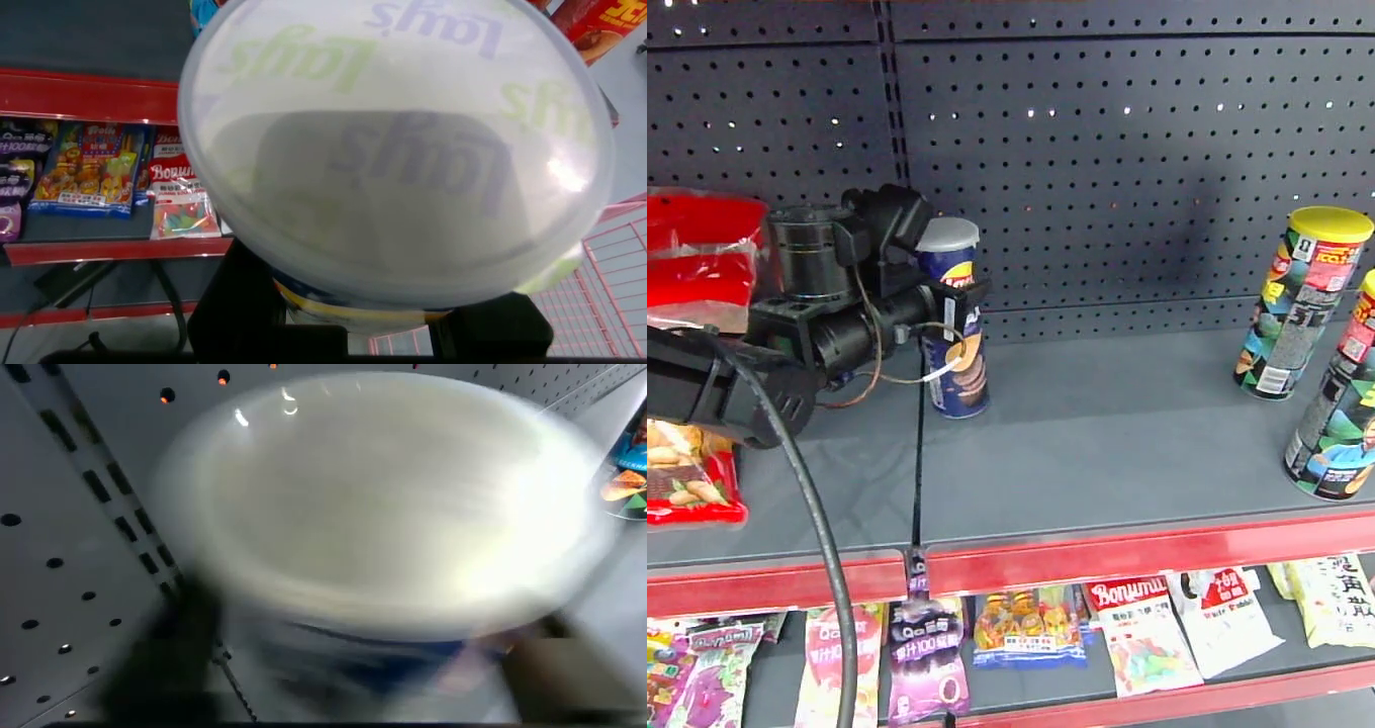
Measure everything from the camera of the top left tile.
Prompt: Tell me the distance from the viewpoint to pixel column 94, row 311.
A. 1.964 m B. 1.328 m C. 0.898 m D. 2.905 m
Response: C

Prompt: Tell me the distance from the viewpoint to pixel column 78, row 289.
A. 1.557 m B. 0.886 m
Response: B

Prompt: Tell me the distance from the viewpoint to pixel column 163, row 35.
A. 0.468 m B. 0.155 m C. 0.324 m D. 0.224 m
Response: C

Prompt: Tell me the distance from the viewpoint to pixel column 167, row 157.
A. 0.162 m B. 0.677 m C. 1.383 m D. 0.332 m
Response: B

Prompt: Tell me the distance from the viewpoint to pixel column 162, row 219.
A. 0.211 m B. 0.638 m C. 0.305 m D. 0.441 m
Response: B

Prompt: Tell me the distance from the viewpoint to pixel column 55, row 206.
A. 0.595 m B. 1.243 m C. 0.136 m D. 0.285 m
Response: A

